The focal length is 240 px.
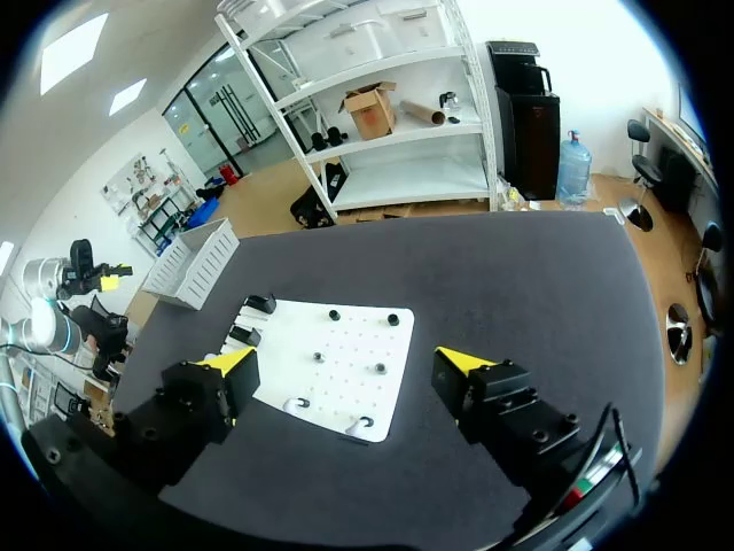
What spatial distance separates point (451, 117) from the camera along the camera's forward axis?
1029 millimetres

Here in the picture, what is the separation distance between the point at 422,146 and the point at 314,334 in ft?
5.635

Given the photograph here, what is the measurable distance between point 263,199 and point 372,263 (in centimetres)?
278.3

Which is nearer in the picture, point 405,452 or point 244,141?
point 405,452

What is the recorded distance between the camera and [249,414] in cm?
26.7

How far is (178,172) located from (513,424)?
16.618 feet

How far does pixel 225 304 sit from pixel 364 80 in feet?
5.227

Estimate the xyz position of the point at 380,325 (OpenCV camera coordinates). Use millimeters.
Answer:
(33, 70, 288)

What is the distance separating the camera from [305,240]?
18.68 inches

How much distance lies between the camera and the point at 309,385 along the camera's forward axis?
0.268m

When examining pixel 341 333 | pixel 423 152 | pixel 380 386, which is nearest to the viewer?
pixel 380 386

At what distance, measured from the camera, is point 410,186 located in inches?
59.26

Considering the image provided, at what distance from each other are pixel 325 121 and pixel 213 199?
2836mm

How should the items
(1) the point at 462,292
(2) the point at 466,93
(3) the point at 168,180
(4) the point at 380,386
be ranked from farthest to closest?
1. (3) the point at 168,180
2. (2) the point at 466,93
3. (1) the point at 462,292
4. (4) the point at 380,386

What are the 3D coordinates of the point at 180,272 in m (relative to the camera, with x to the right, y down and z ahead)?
(-0.571, 0.016, 0.660)

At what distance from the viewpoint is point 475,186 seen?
50.10 inches

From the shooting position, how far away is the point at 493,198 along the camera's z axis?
3.966 ft

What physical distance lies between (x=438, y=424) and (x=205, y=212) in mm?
4080

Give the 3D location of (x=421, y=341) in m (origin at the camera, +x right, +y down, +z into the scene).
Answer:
(0.078, 0.084, 0.260)

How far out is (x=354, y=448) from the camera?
204mm

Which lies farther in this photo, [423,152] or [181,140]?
[181,140]

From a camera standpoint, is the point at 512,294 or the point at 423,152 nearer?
the point at 512,294

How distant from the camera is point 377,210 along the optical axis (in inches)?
65.30
